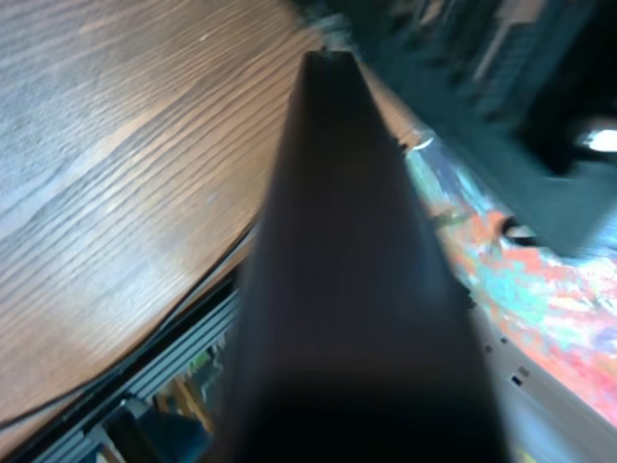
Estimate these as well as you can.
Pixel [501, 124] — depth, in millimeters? 80 millimeters
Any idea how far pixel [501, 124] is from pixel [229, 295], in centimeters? 34.0 centimeters
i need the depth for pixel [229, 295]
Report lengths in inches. 15.4 inches
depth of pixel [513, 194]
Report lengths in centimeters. 8.3 centimeters
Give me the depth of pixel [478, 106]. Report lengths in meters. 0.080 meters
